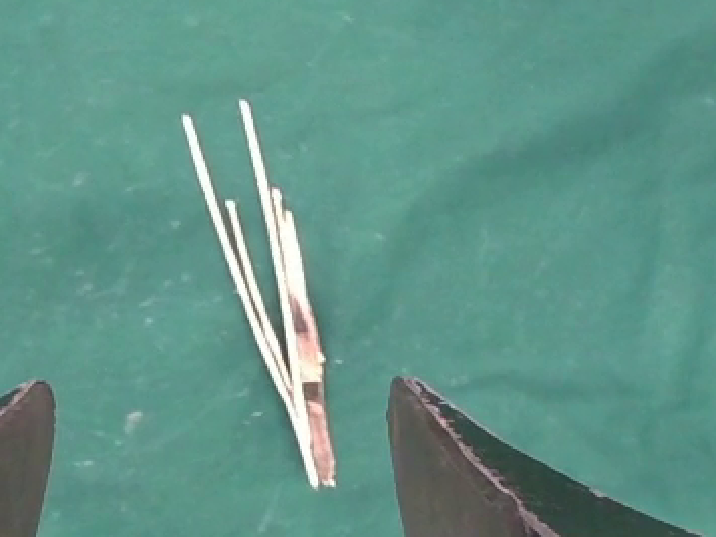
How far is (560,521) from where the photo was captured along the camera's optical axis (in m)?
0.08

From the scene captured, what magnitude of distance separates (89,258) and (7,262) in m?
0.03

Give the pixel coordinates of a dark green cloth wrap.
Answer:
(576, 75)

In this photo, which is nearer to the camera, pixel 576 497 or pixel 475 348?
pixel 576 497

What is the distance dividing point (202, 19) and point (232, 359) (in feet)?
0.39

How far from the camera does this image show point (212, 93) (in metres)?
0.26

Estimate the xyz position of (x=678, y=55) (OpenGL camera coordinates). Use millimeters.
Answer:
(114, 77, -294)

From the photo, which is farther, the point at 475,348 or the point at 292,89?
the point at 475,348

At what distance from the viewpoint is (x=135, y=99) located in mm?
258

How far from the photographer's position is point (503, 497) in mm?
91

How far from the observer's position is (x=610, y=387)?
31.0 cm

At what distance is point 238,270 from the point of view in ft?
0.89

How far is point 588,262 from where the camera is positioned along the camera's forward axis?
0.30 metres

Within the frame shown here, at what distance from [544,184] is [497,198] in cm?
1.8

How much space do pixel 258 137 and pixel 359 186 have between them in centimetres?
3.9

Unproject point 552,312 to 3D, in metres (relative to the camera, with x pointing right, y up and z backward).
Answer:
(0.071, -0.016, -0.301)

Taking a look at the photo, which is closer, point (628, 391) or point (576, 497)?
point (576, 497)

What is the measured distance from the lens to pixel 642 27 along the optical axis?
0.29 metres
